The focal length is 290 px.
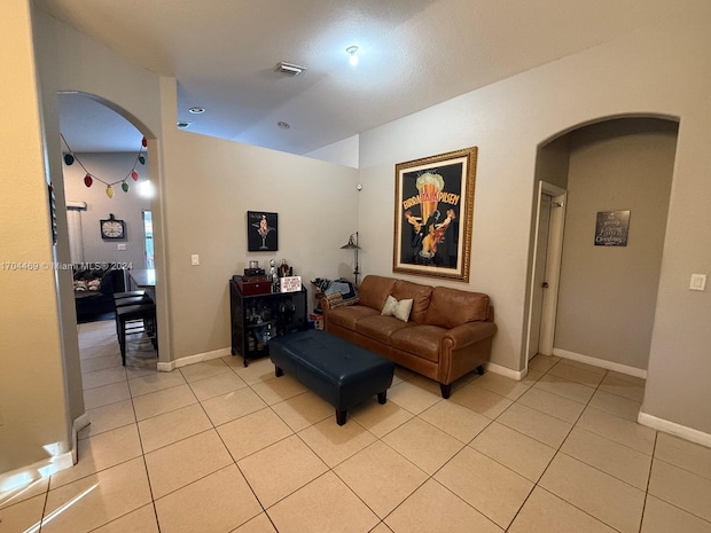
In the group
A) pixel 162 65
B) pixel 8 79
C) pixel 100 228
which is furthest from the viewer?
pixel 100 228

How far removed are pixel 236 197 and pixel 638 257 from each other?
461 centimetres

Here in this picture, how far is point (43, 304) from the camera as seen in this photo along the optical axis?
176 cm

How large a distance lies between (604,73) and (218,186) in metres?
3.88

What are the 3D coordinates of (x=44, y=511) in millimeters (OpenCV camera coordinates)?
(-1702, 1339, 1585)

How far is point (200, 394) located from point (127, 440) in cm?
67

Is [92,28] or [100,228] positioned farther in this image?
[100,228]

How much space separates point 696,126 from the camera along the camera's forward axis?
2151 mm

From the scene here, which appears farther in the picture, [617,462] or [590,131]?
[590,131]

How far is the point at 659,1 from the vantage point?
6.74 feet

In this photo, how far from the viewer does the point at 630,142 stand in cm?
325

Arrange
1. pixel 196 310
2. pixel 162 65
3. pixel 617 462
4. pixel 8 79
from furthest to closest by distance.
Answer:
pixel 196 310, pixel 162 65, pixel 617 462, pixel 8 79

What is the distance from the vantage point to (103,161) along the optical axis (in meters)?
6.12

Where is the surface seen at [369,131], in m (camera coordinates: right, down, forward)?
(0.22, -2.10, 4.55)

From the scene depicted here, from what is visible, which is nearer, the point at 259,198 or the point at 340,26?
the point at 340,26

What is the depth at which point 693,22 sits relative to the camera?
214 cm

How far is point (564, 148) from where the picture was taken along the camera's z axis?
351 centimetres

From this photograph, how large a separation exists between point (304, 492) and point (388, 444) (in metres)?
0.69

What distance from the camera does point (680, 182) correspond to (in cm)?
222

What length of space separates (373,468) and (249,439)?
37.2 inches

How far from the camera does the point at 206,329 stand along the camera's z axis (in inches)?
138

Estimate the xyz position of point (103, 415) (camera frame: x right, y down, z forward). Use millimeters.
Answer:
(-2102, 1242, 2426)

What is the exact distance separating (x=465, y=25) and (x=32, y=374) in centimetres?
380
